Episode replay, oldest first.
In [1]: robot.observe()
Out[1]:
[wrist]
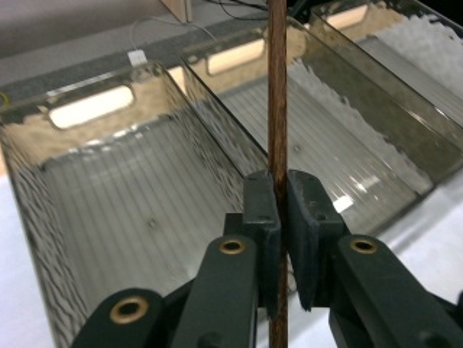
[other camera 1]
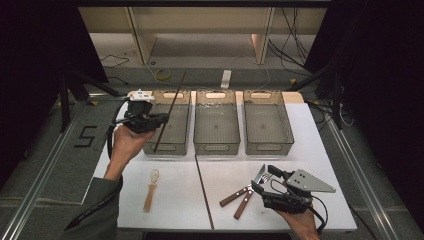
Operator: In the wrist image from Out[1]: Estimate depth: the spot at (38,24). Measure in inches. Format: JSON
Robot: {"answer_in": 67.0}
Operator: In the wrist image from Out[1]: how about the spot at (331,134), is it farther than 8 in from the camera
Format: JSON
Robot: {"answer": true}
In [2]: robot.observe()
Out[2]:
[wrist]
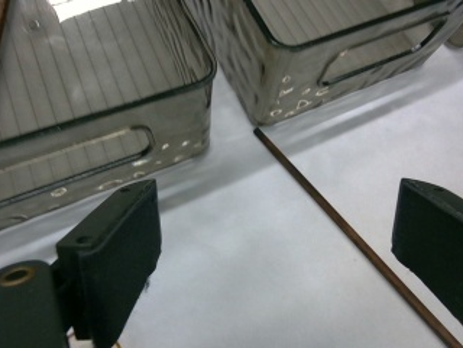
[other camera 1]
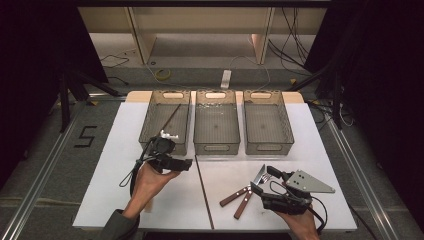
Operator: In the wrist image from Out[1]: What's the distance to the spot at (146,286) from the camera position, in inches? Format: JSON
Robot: {"answer_in": 10.7}
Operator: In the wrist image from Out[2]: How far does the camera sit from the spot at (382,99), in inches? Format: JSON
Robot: {"answer_in": 8.5}
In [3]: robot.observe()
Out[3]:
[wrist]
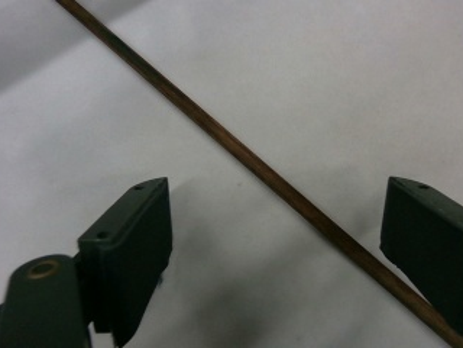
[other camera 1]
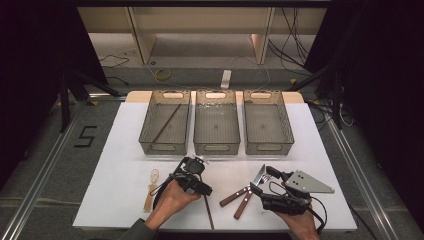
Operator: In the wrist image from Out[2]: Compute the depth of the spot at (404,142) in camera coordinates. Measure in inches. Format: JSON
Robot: {"answer_in": 8.1}
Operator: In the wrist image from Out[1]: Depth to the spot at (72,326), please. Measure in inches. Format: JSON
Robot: {"answer_in": 8.3}
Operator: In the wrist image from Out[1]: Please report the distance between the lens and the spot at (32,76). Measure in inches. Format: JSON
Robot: {"answer_in": 57.5}
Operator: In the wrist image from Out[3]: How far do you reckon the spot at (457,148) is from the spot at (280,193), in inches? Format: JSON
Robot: {"answer_in": 2.7}
